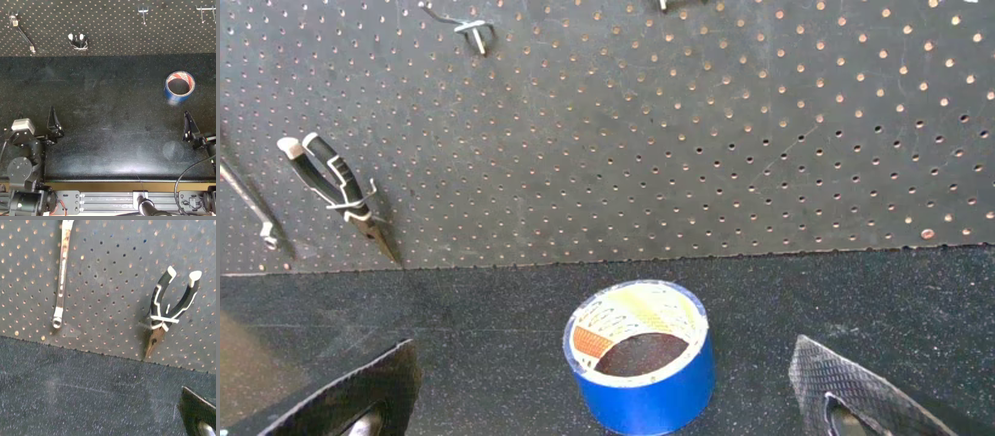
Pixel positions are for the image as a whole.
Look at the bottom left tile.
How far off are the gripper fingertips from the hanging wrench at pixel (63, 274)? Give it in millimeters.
about 255 millimeters
